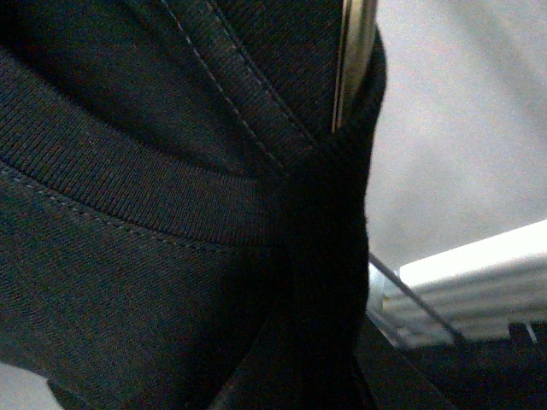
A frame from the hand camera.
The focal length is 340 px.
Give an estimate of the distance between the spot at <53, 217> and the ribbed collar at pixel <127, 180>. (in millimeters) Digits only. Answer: 19
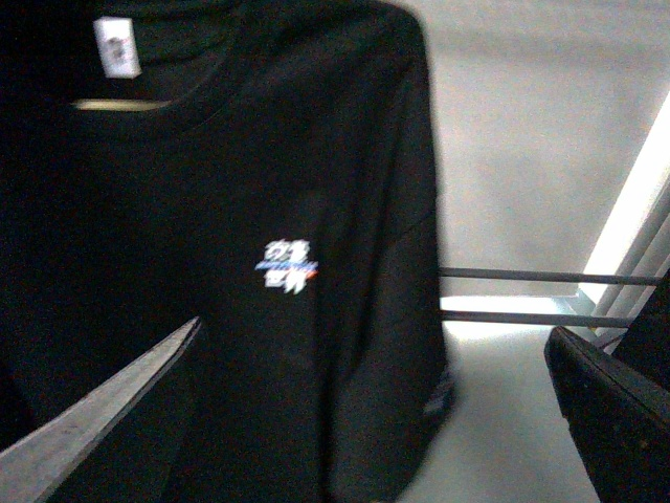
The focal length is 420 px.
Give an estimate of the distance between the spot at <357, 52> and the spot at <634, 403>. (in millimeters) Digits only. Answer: 231
